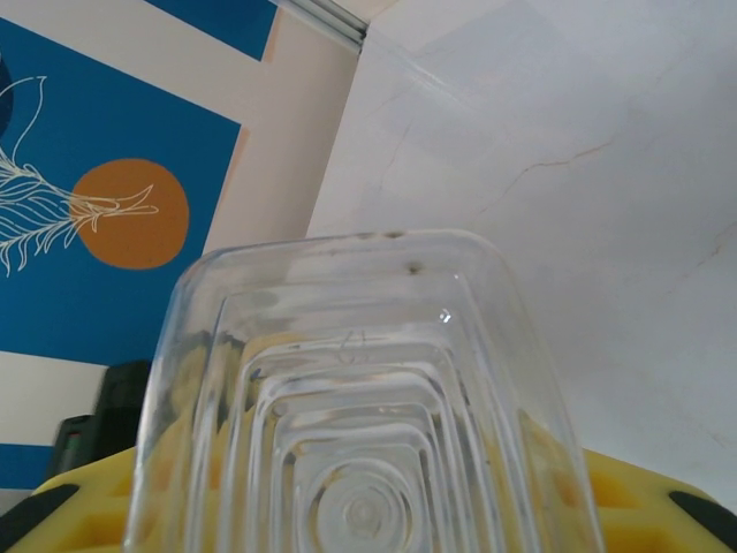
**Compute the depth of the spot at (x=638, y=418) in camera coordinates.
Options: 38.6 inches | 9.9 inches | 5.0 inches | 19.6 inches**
9.9 inches

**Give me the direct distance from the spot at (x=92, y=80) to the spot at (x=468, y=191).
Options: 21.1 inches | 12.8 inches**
21.1 inches

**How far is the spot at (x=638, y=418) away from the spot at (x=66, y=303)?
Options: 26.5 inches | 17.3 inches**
26.5 inches

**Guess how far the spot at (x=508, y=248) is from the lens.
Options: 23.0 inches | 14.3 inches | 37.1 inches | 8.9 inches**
14.3 inches

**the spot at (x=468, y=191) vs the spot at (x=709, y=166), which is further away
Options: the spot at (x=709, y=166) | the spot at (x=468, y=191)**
the spot at (x=468, y=191)

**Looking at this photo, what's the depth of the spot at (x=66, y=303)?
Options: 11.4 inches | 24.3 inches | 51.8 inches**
24.3 inches

